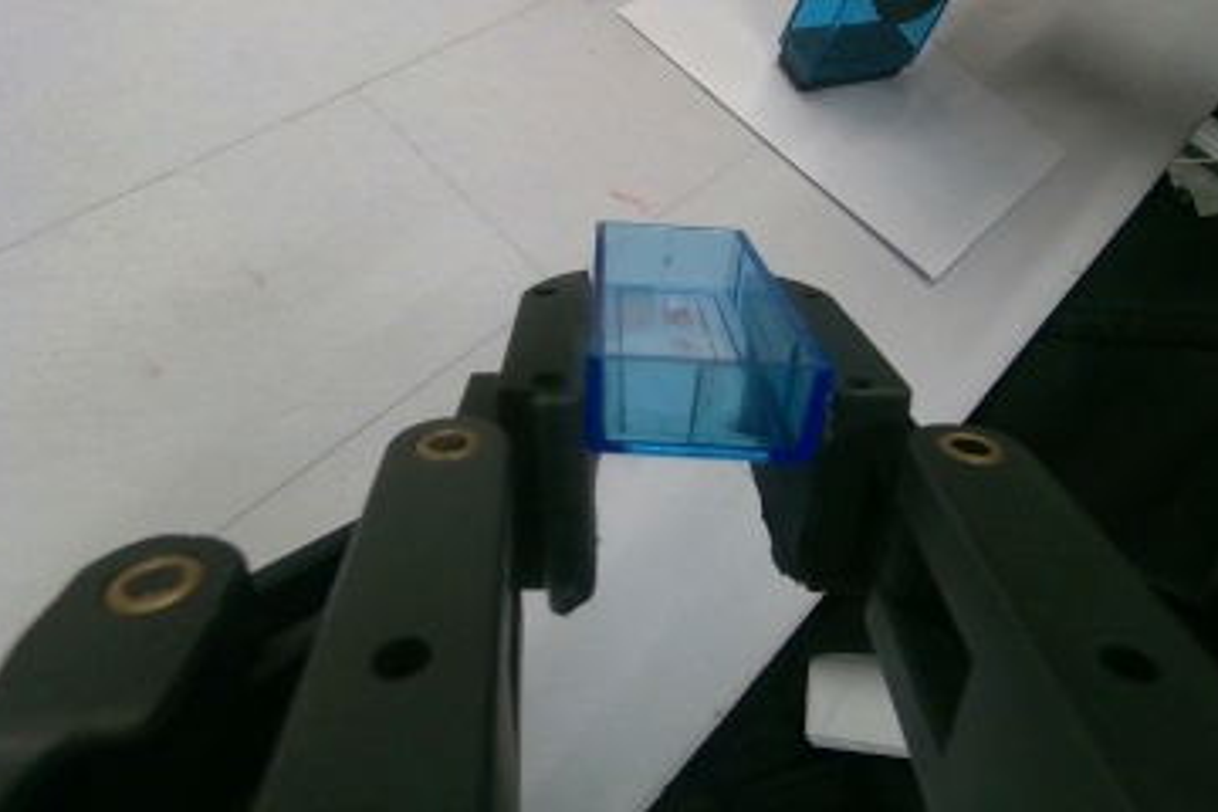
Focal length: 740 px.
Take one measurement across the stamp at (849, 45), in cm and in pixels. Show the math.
True size: about 5.3 cm
Edges: (779, 45), (921, 45)
Size in the image = 921 - 779 = 142 px
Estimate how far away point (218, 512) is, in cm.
16.4
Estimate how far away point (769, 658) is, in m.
0.176
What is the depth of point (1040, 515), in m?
0.070
